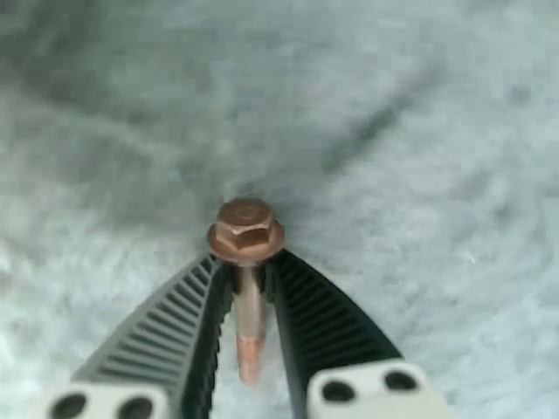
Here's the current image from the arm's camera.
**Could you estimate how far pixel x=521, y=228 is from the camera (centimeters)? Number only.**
12.2

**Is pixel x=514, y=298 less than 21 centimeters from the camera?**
Yes

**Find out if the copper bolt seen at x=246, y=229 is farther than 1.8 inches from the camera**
Yes

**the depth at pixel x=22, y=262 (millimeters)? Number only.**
119

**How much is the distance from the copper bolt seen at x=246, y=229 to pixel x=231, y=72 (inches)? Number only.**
1.6

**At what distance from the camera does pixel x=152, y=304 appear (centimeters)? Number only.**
9.8

